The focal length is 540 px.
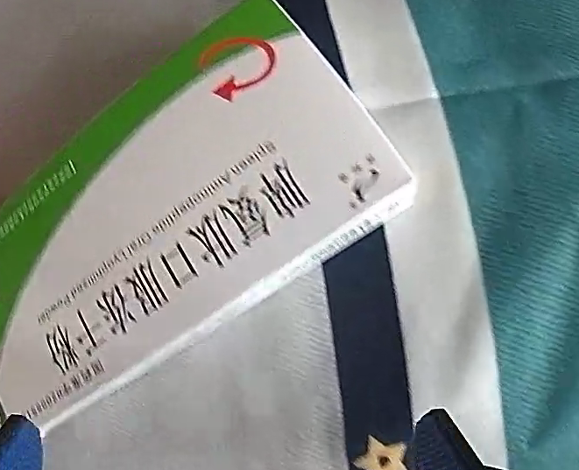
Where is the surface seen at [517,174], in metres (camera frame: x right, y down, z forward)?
(0.068, -0.019, 0.151)

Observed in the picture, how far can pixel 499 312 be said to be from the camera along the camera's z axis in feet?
0.478

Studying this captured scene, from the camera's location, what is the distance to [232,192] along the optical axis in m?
0.138

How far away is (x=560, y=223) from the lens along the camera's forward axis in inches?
5.69

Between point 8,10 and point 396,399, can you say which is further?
point 8,10

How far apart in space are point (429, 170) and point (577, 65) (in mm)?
63

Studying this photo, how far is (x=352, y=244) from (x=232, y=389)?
0.190 ft

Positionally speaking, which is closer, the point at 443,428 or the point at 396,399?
the point at 443,428

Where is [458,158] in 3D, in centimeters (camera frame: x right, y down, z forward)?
(5.1, -2.3, 15.6)

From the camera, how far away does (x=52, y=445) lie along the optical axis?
0.575 ft

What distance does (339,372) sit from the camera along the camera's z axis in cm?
15.5

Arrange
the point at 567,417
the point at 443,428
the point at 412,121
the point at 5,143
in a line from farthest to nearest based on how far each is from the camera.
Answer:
the point at 5,143
the point at 412,121
the point at 567,417
the point at 443,428

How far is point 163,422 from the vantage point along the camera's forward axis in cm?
16.6

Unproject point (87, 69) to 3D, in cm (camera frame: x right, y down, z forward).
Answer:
(-7.9, -6.8, 19.9)

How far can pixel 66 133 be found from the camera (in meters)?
0.196

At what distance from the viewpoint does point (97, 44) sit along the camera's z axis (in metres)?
0.200

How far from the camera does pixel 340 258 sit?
0.161 meters

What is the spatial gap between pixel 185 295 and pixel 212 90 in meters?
0.056

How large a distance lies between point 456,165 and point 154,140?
8.8 cm

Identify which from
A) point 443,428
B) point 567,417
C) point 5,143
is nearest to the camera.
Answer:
point 443,428

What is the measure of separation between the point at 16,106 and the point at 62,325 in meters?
0.116

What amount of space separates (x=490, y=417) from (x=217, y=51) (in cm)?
12.9

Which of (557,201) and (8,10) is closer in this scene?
(557,201)
